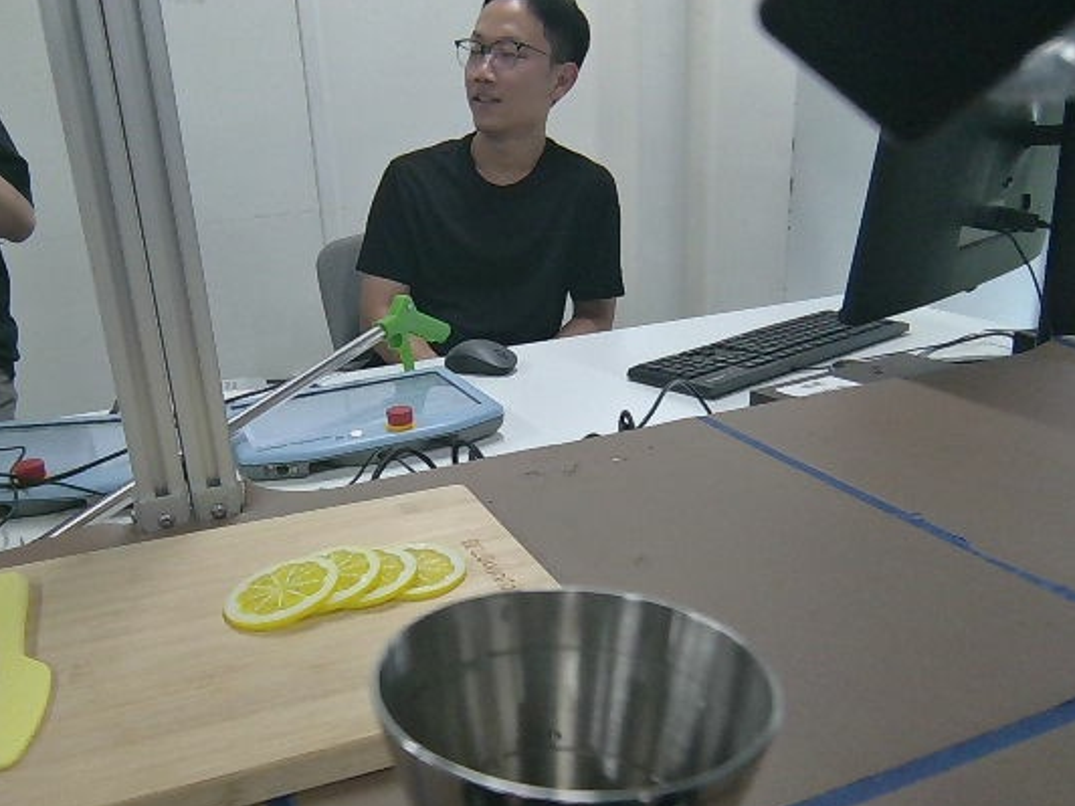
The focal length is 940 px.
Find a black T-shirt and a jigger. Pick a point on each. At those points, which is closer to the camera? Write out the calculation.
Black T-shirt: pixel (492, 255), depth ≈ 171.9 cm
Jigger: pixel (576, 734), depth ≈ 14.2 cm
Compare the depths: 14.2 < 171.9
Closer to the camera: jigger
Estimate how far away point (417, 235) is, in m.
1.710
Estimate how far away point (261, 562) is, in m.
0.522
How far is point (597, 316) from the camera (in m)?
1.806
